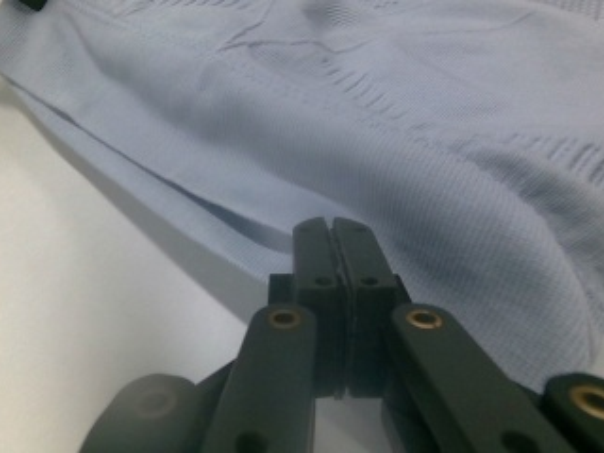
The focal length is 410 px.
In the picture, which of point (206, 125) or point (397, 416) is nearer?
point (397, 416)

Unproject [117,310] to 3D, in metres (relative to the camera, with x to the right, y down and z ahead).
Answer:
(-0.072, 0.033, 0.159)

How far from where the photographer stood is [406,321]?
2.73 inches

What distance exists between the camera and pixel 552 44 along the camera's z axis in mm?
208

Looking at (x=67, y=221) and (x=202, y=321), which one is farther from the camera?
(x=67, y=221)

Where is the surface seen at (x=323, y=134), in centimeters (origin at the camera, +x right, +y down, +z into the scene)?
(0.7, -3.1, 13.8)

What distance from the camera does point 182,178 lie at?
175 mm

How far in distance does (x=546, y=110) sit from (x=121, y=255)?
7.58 inches

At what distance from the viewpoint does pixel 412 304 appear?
7.4 cm

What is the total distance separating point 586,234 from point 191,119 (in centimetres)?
15.4

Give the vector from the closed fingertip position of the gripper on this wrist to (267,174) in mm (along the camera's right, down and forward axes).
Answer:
(-20, -27, 50)

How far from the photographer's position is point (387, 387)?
77 mm

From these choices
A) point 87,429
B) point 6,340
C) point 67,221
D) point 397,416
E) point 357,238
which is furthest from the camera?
point 67,221

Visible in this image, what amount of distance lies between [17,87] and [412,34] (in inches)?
8.83

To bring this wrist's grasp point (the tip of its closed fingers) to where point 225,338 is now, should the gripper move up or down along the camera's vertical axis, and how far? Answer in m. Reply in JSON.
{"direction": "down", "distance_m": 0.035}

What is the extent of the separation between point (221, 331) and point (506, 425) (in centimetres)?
11.7

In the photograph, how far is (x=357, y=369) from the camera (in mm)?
79

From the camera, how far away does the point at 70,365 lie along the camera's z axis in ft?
0.49

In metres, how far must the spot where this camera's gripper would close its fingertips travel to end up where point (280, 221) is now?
0.04

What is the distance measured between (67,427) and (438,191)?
0.467 ft

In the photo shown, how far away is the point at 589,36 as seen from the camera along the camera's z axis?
0.679ft

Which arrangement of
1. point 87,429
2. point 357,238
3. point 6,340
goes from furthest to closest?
1. point 6,340
2. point 87,429
3. point 357,238

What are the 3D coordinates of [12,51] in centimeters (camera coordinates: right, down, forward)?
(-16.9, -10.2, 23.3)

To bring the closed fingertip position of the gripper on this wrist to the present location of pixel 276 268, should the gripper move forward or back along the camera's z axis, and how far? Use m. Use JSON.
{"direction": "forward", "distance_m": 0.029}

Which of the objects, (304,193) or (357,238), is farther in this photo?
(304,193)

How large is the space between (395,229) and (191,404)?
0.08 m

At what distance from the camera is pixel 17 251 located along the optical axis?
0.18m
